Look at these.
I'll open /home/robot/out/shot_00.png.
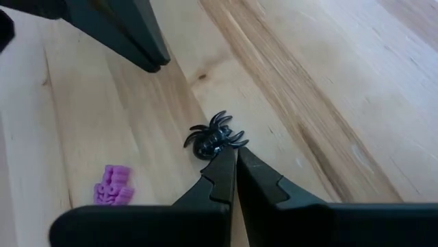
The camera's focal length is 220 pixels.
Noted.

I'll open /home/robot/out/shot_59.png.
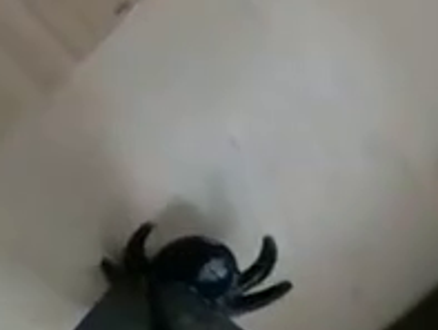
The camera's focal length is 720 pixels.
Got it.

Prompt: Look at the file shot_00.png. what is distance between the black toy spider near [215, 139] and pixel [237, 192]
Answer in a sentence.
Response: The distance separating the black toy spider near [215, 139] and pixel [237, 192] is roughly 1.1 inches.

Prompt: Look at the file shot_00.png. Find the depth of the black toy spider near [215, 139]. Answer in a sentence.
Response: The black toy spider near [215, 139] is at a depth of 4.5 inches.

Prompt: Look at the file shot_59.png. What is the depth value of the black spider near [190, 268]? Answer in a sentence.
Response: Relative to the camera, the black spider near [190, 268] sits at a depth of 4.2 inches.

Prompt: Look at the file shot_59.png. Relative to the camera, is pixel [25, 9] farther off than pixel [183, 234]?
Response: no

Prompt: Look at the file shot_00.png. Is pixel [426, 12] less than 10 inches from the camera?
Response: yes

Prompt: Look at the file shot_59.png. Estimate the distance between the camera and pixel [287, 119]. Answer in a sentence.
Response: The picture puts pixel [287, 119] at a depth of 4.1 inches.

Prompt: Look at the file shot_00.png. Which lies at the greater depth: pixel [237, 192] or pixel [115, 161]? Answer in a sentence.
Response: Between pixel [115, 161] and pixel [237, 192], the one that lies farther from the camera is pixel [115, 161].

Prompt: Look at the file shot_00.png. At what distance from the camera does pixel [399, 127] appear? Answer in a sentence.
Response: Measured from the camera, pixel [399, 127] is 3.9 inches away.

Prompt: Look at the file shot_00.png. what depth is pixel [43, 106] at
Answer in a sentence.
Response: The depth of pixel [43, 106] is 6.0 inches.

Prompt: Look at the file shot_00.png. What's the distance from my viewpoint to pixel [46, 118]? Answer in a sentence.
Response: From where the picture was taken, pixel [46, 118] is about 5.9 inches away.

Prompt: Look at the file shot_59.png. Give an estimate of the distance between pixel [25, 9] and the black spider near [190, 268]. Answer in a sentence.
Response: distance from pixel [25, 9] to the black spider near [190, 268] is roughly 1.8 inches

